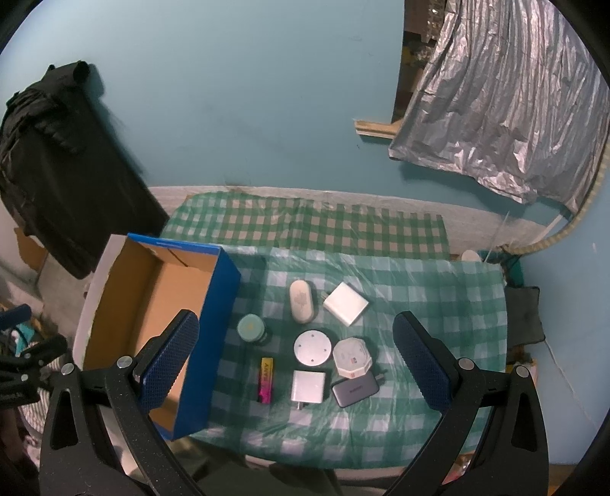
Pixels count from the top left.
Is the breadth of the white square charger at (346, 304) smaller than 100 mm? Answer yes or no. yes
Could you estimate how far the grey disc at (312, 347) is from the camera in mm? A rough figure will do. 342 mm
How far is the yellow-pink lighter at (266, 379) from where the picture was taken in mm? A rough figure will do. 338 mm
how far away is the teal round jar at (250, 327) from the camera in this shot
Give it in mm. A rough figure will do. 332 mm
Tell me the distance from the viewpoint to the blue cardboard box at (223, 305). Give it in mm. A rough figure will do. 375 mm
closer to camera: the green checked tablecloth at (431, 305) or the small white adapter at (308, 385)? the small white adapter
